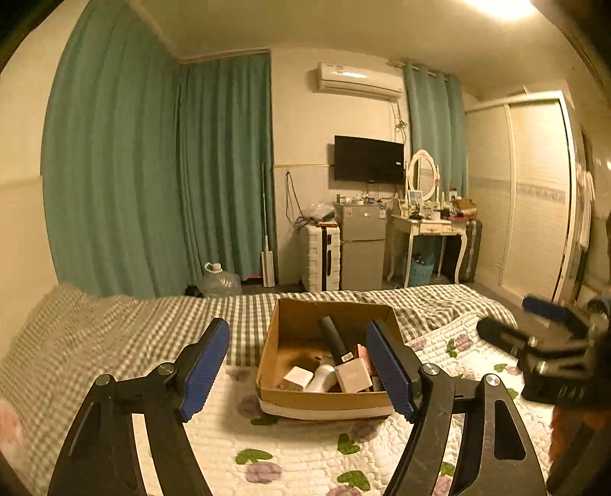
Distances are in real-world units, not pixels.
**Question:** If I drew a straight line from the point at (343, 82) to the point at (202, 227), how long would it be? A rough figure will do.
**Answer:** 2.0m

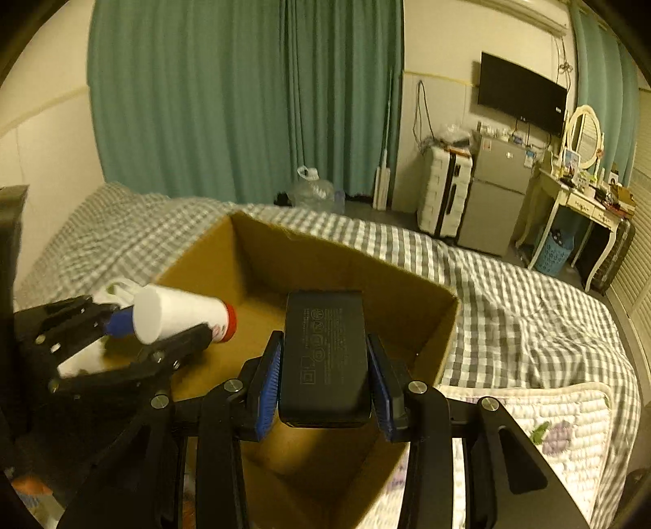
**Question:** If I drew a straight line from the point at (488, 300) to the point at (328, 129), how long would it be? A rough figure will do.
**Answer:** 2.0m

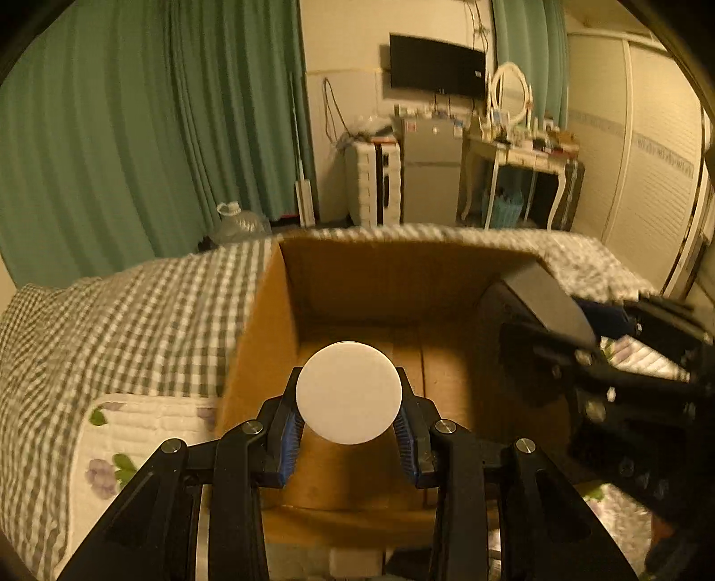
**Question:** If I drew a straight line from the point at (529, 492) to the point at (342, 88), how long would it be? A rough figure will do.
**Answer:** 2.1m

